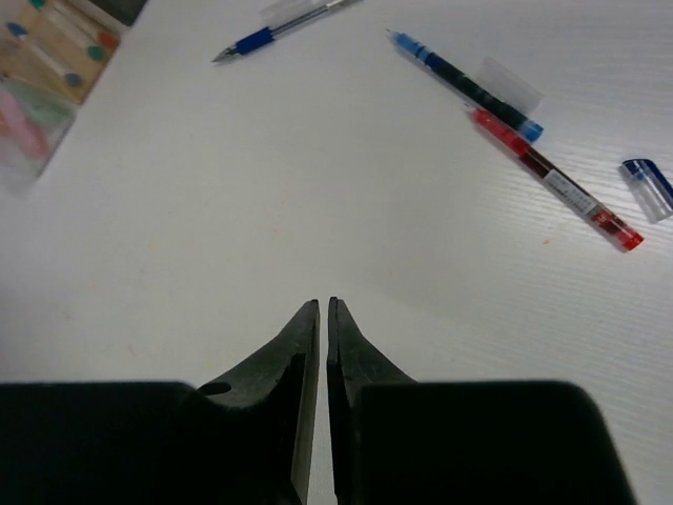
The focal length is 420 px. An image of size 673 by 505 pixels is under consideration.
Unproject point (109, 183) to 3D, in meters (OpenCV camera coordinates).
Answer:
(-0.200, -0.063, 0.360)

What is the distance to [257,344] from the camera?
29.3cm

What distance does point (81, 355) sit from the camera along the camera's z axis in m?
0.35

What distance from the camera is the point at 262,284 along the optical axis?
29.6 cm

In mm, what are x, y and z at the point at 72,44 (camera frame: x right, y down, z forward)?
(-224, -177, 345)

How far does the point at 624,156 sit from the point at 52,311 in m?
0.45

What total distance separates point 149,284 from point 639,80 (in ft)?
1.17

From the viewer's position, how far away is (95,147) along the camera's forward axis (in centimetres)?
37.1

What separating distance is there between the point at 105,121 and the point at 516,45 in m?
0.34

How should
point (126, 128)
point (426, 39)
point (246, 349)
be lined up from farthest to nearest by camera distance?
point (126, 128) > point (246, 349) > point (426, 39)

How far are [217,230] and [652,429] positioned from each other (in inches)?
11.52

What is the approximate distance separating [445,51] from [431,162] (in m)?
0.07

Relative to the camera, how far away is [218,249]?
12.30 inches

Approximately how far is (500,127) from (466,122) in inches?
0.85

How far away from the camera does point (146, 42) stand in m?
0.36

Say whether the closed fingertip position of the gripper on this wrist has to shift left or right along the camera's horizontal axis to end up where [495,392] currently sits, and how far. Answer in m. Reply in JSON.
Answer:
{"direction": "right", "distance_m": 0.018}

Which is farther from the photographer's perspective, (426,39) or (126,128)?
(126,128)

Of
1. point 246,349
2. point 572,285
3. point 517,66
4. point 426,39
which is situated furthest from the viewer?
point 246,349

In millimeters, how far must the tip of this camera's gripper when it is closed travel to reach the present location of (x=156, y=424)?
117

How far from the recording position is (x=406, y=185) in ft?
0.87

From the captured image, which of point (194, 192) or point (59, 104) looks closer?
point (194, 192)

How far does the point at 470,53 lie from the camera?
0.26m

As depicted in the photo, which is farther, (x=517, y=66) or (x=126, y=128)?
(x=126, y=128)

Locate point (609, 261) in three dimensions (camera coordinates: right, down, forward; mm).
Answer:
(145, 3, 221)

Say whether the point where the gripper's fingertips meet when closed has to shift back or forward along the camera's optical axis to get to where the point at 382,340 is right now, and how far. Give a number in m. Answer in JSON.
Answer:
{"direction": "forward", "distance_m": 0.112}

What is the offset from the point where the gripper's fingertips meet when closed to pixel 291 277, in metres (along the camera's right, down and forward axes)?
(-0.027, -0.004, 0.139)

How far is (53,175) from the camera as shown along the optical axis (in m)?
0.39
